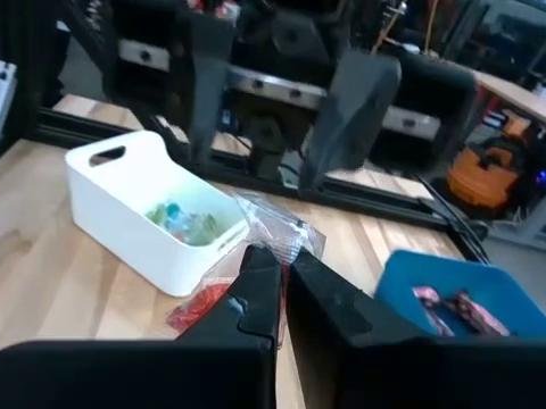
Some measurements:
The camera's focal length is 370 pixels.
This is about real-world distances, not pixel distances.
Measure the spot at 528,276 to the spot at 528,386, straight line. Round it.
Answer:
Around 282 cm.
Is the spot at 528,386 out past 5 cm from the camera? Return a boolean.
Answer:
False
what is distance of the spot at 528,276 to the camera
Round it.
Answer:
Around 236 cm.
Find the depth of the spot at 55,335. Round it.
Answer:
Around 30 cm.
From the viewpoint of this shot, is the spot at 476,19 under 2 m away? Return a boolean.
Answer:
False
